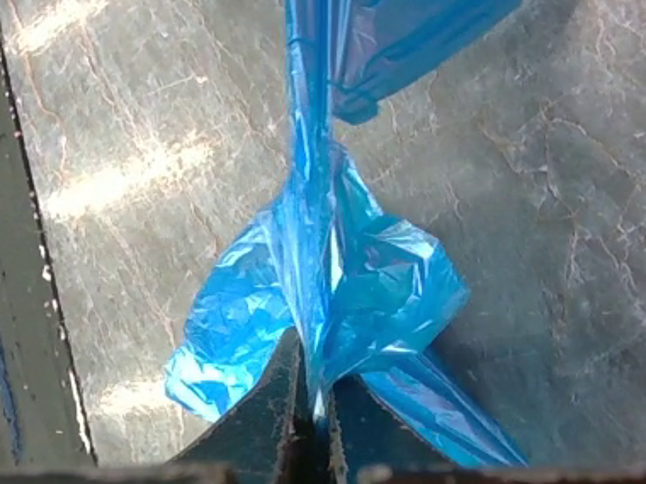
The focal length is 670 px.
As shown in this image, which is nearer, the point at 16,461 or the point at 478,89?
the point at 478,89

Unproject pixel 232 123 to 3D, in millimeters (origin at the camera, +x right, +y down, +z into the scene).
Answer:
(-37, -48, 271)

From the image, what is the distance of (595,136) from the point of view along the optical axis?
20.0cm

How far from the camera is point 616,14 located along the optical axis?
0.194 metres

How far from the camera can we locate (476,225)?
8.71 inches

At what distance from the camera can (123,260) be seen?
1.026 feet

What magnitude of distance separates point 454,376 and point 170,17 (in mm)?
187

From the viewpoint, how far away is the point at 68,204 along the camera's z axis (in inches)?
13.00

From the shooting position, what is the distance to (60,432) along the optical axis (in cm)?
35.1

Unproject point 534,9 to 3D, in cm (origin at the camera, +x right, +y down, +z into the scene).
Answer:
(6.5, -7.1, 20.6)

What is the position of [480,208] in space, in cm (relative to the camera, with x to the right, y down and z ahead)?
(5.2, -1.1, 22.0)

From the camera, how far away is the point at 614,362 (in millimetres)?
202

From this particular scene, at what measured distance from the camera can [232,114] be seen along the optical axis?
27.1 cm

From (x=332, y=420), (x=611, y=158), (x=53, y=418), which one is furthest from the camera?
(x=53, y=418)

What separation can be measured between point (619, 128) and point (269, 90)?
0.128 meters

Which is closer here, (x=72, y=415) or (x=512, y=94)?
(x=512, y=94)

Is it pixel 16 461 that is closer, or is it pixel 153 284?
pixel 153 284

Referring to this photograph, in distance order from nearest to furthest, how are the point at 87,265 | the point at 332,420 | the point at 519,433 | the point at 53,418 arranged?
the point at 332,420 → the point at 519,433 → the point at 87,265 → the point at 53,418

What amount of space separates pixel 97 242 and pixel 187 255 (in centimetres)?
5.8

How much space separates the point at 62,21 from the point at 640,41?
25.6 centimetres

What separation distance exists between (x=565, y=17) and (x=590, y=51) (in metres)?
0.013

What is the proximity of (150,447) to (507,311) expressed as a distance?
18.9cm

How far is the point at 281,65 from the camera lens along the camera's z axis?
0.257 meters
